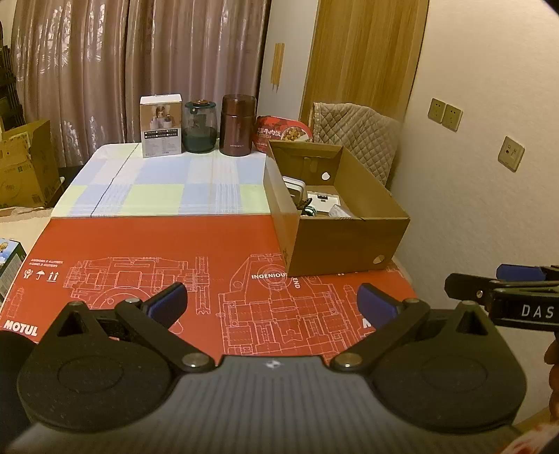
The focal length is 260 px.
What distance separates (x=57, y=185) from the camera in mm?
1102

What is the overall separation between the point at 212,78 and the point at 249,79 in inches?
9.58

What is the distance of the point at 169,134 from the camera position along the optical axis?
75.2 cm

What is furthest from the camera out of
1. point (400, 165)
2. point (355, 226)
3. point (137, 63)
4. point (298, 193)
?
point (137, 63)

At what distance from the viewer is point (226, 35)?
4.249ft

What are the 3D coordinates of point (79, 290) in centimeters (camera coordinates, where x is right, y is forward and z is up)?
(-33.6, 35.2, -11.9)

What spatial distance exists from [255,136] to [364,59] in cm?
54.0

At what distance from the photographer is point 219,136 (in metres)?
0.903

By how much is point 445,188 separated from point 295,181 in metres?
0.670

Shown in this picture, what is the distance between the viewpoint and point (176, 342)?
0.218 ft

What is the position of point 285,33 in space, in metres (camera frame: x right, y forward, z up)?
(0.060, 1.024, 0.914)

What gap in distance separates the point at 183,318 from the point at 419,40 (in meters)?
1.290

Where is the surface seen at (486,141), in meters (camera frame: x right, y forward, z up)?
(0.736, 0.643, 0.280)

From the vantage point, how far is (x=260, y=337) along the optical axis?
0.357 m

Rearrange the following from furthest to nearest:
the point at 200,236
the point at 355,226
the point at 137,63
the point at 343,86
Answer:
1. the point at 137,63
2. the point at 343,86
3. the point at 200,236
4. the point at 355,226

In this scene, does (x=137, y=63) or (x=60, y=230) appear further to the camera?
(x=137, y=63)

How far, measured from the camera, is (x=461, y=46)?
621 mm

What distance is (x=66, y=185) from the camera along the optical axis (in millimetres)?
1301

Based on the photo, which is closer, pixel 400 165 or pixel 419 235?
pixel 419 235

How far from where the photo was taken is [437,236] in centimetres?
90.9

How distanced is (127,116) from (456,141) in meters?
1.811

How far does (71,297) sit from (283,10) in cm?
146.0
